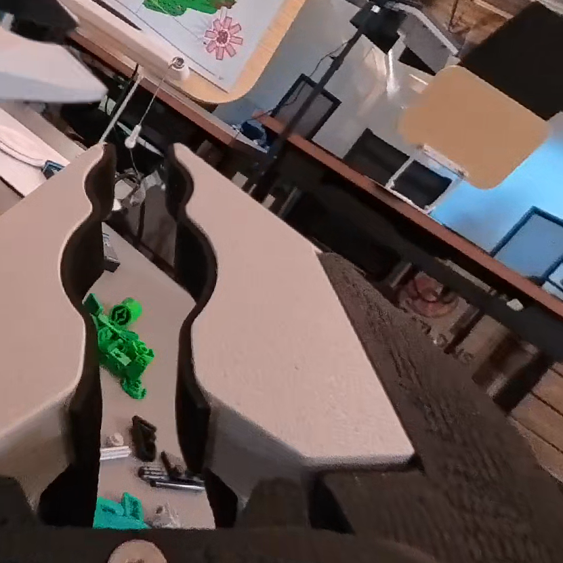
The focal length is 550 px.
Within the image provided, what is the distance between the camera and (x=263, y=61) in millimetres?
527

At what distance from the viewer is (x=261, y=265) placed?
9.5cm

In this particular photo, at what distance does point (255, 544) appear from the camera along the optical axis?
5.8 cm

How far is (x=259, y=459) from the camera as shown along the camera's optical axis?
0.072m

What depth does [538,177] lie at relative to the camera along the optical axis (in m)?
3.791

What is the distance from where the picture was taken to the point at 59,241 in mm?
91

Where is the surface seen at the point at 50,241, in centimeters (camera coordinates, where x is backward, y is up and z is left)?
(-9.0, 0.7, 4.1)

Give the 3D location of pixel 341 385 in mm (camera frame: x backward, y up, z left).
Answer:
(-80, -13, -6)

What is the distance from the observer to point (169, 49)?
47.9 centimetres

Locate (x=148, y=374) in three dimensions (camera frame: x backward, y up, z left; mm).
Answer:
(-337, -56, 85)

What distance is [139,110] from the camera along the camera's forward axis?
192.5cm

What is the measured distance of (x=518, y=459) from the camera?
0.251 feet
